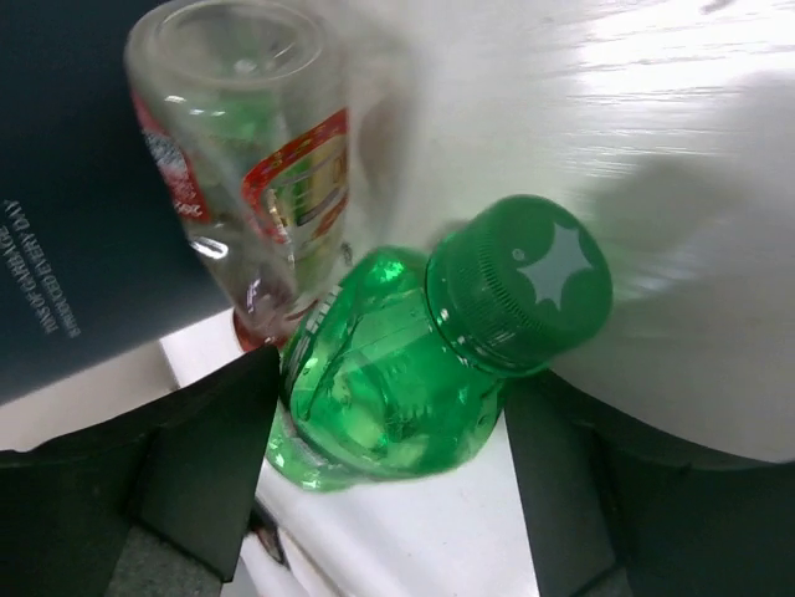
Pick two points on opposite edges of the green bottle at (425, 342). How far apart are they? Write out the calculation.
True span ≈ 5.3 cm
Edge pixels: (352, 269), (498, 415)
Span in the image = sqrt((498 - 352)^2 + (415 - 269)^2) = 206 px
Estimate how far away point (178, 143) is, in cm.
13.8
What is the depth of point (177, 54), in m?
0.123
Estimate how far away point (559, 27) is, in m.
0.101
